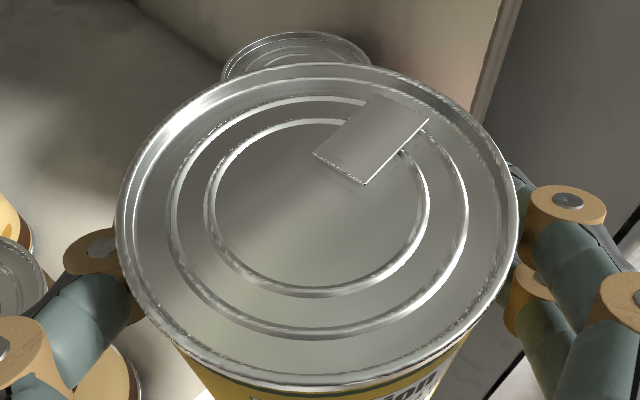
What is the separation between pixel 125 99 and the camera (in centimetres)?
40.1

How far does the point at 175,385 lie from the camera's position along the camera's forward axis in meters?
0.253

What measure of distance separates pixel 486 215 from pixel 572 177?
0.261 meters

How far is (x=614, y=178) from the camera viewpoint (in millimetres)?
293

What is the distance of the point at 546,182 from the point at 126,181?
309 mm

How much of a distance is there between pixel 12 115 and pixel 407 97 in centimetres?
39.2

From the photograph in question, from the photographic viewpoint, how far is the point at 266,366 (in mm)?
76

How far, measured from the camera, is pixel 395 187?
0.097 m

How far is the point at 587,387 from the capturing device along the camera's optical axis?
5.8cm

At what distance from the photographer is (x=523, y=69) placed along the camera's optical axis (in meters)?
0.296

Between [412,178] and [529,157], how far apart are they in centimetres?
26.6

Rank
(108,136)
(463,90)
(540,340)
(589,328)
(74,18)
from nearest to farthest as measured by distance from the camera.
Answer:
(589,328) < (540,340) < (463,90) < (108,136) < (74,18)

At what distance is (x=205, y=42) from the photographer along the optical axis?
42.5 centimetres

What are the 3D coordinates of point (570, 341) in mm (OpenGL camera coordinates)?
(46, -26, -88)

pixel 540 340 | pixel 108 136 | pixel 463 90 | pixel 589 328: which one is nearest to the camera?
pixel 589 328

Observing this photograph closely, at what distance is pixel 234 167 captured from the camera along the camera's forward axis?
3.97 inches

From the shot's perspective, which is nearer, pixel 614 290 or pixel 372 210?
pixel 614 290

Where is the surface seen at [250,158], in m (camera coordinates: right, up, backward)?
(-0.015, 0.009, -0.102)

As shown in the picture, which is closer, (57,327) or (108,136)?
(57,327)

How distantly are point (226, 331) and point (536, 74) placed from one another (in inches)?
10.86

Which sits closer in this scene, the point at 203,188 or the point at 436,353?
the point at 436,353

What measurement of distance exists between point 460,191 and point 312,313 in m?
0.038

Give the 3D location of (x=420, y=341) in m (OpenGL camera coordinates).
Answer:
(0.016, -0.023, -0.078)
